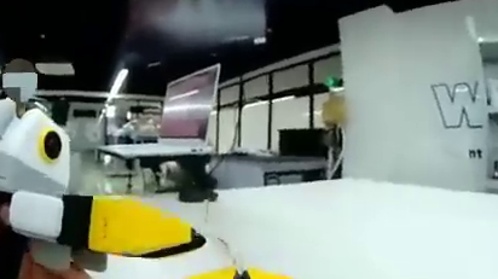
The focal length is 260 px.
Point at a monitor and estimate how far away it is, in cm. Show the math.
Pixel: (190, 96)
Endpoints: (183, 138), (194, 72)
Span in the image = sqrt((194 - 183)^2 + (138 - 72)^2) = 67 px
Physical span ≈ 22.3 cm
Distance = focal length * physical span / span in the image = 260 * 22.3 / 67 = 86.5 cm
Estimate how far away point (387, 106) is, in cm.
246.0
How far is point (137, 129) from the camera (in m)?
4.39
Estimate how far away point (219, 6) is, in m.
0.69
